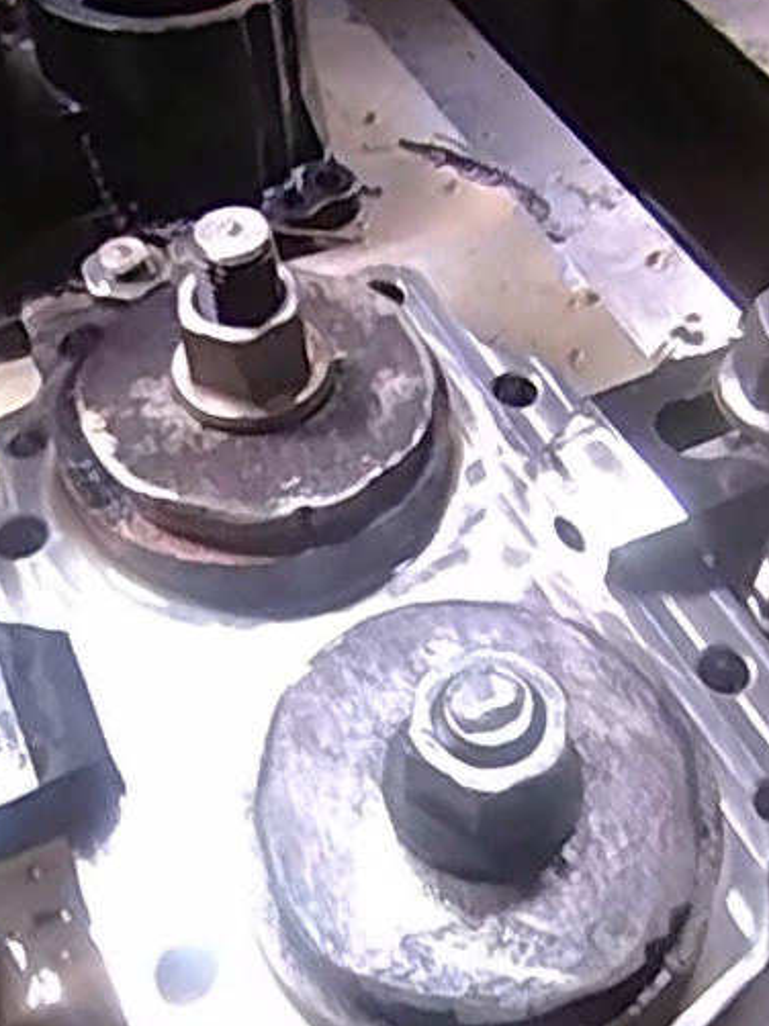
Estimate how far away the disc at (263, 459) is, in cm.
25.3
